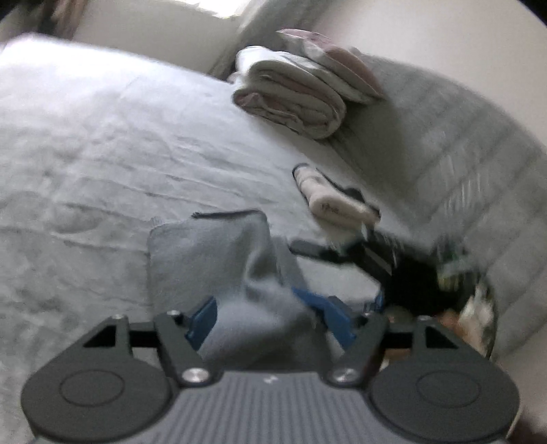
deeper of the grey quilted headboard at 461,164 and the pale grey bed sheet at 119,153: the grey quilted headboard
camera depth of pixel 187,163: 16.3 inches
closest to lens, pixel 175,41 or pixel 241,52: pixel 241,52
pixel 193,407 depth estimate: 1.8 inches
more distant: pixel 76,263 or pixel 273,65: pixel 273,65
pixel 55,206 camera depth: 8.3 inches
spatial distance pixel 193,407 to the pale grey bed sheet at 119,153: 15.7 inches
